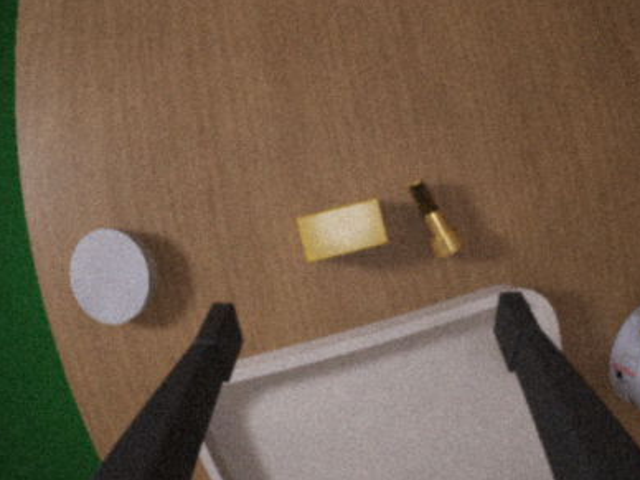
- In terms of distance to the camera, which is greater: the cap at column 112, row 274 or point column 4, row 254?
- Point column 4, row 254 is farther.
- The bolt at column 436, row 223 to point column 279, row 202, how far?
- 2.8 in or so.
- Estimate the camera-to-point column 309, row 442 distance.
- 7.7 in, roughly.
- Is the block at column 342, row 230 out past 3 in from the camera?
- yes
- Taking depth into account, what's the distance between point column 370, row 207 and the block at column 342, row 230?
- Roughly 0.6 in in a straight line.
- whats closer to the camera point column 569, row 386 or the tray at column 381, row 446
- point column 569, row 386
